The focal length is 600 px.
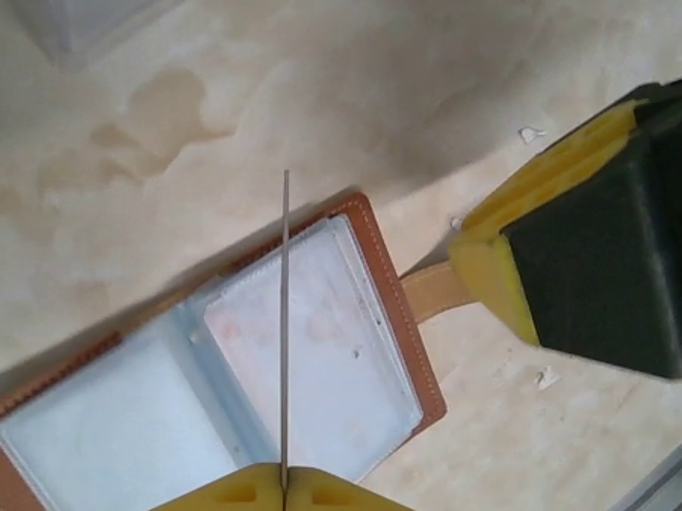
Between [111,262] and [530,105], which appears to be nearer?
[111,262]

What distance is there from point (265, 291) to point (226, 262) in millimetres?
17

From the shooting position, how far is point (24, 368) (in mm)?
171

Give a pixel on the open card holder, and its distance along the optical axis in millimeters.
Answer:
[207,398], 191 millimeters

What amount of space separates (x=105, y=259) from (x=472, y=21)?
0.17m

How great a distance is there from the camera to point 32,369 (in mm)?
172

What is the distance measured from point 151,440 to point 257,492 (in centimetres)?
11.7

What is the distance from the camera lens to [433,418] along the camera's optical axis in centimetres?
25.1

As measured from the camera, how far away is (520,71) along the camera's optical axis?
25.9 centimetres

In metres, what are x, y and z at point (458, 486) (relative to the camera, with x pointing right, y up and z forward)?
(0.053, -0.105, 0.273)

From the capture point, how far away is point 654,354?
15.3 centimetres

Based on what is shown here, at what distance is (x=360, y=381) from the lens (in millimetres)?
224

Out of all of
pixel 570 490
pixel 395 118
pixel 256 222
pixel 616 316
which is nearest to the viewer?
pixel 616 316

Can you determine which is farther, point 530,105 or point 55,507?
point 530,105

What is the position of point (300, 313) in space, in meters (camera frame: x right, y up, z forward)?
(-0.014, -0.020, 0.206)

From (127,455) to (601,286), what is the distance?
0.472 feet

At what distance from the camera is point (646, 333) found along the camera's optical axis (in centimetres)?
15.1

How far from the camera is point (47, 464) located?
0.17 metres
